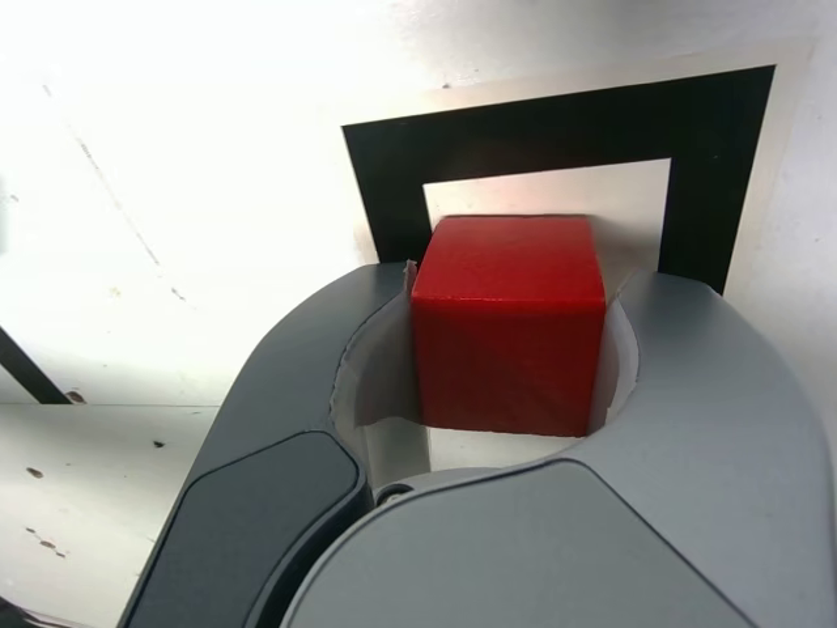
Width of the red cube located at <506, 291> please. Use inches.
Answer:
1.5 in
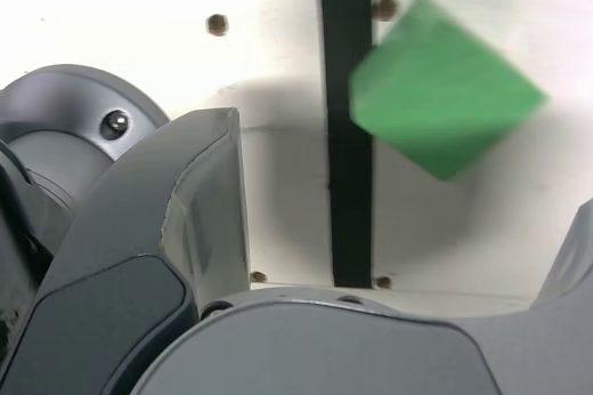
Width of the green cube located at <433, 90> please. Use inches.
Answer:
2.0 in
